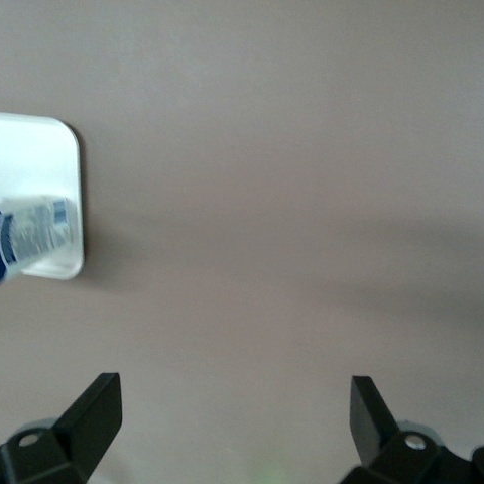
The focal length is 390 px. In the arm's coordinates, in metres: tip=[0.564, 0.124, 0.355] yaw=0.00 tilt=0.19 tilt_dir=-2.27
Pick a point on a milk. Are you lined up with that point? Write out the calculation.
Milk: at (6, 248)
Spot straight below the gripper: (288, 218)
Error right in the image: about -0.325 m
Error up in the image: about -0.020 m
Image right, in the arm's axes = (cos(yaw), sin(yaw)) = (cos(0.00), sin(0.00)) = (1.000, 0.000)
Image up, in the arm's axes = (-sin(yaw), cos(yaw)) = (0.000, 1.000)
Move = error right * image right + error up * image up = -0.325 * (1.000, 0.000) + (-0.020) * (0.000, 1.000) = (-0.325, -0.020) m
Goal = tip + move = (0.564, 0.124) + (-0.325, -0.020) = (0.239, 0.104) m
Distance to move = sqrt((-0.325)^2 + (-0.020)^2) = 0.326 m
Lined up (within 0.02 m)? 0.326 >= 0.02, so no
